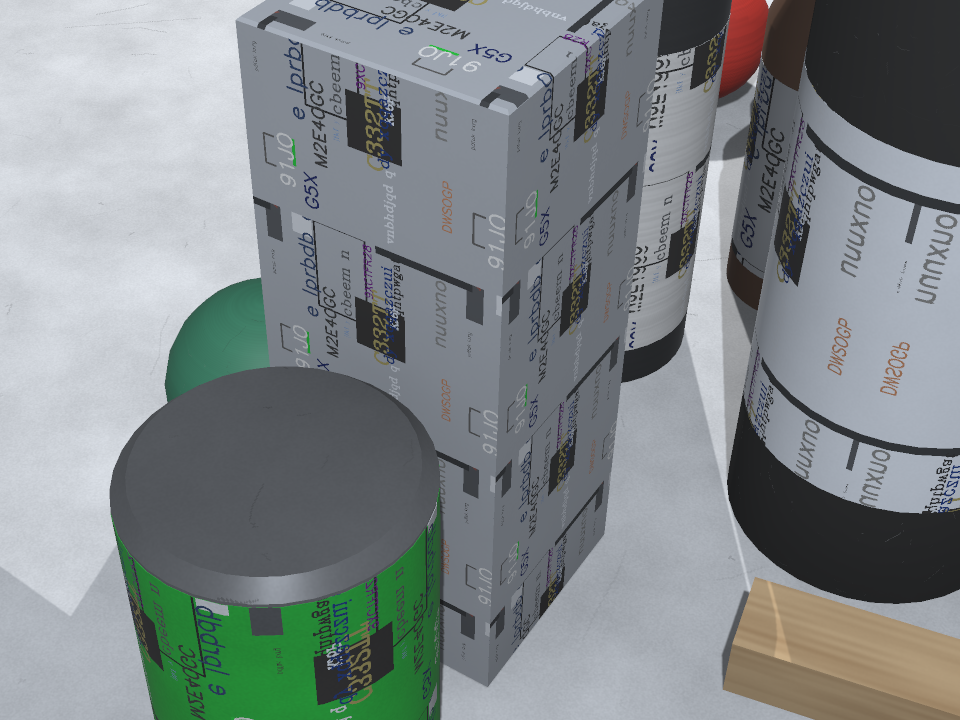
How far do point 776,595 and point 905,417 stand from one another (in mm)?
64

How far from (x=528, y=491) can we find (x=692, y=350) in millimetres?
162

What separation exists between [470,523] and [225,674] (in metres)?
0.08

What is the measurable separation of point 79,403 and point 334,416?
7.55 inches

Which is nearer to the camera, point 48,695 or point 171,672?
point 171,672

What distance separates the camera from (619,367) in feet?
1.36

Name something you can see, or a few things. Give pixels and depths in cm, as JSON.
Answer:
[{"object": "box", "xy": [463, 256], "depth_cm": 32.5}]

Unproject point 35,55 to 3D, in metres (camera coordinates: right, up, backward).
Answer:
(-0.204, 0.140, -0.679)

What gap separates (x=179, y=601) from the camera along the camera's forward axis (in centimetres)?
31.2

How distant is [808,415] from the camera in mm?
415

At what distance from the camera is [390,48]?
1.025ft

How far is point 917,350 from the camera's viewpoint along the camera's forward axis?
38.2cm

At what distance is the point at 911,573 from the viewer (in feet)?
1.43

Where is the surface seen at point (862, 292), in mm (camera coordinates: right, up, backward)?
(98, 17, -379)

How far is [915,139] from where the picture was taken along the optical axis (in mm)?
346

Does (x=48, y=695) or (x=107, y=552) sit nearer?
(x=48, y=695)

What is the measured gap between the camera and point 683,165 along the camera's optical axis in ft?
1.53

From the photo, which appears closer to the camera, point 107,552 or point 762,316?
point 762,316
